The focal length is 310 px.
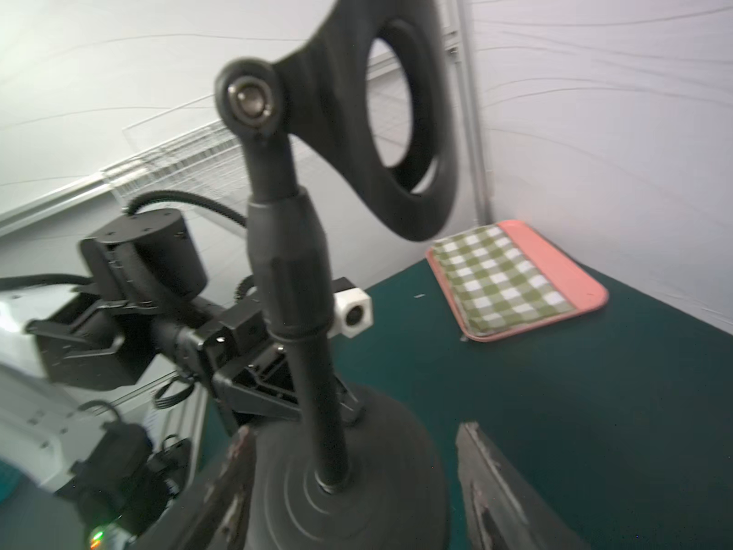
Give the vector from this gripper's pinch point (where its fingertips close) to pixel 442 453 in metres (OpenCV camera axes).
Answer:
(0.099, 0.161, 0.303)

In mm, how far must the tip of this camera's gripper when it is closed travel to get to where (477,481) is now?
37

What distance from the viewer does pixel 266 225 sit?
8.6 centimetres

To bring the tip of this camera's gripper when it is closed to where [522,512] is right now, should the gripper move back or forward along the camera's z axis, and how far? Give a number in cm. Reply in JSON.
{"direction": "back", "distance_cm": 3.6}

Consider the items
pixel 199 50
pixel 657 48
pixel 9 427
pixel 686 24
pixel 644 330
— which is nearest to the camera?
pixel 9 427

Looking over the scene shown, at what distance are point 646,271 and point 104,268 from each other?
67.0 centimetres

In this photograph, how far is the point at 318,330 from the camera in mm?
105

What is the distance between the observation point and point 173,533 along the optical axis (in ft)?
0.199

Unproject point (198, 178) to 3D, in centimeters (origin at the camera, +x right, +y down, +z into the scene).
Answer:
(-31.5, -16.8, 55.4)

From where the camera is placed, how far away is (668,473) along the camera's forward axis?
324mm

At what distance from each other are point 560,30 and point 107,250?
604 millimetres

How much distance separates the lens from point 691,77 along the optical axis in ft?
1.145

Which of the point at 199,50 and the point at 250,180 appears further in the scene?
the point at 199,50

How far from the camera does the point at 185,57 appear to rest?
48.5cm

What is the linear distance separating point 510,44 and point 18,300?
0.718 m

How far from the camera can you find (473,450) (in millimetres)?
80

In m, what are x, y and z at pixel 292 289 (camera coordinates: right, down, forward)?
(-0.023, 0.004, 0.094)

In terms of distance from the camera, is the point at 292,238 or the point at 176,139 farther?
the point at 176,139

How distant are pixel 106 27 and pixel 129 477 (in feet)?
1.950

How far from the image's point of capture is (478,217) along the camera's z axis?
780 mm

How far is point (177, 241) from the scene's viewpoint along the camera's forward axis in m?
0.217

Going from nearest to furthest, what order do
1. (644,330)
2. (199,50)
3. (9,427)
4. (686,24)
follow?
(9,427) → (686,24) → (644,330) → (199,50)

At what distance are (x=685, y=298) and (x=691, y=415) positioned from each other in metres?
0.171

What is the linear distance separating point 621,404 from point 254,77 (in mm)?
492

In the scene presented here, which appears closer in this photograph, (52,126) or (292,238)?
(292,238)

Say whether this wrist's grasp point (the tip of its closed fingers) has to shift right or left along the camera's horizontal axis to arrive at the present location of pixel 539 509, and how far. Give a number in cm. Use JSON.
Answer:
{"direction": "right", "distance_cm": 3.7}

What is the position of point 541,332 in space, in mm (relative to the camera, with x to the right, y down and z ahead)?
(269, 82, 496)
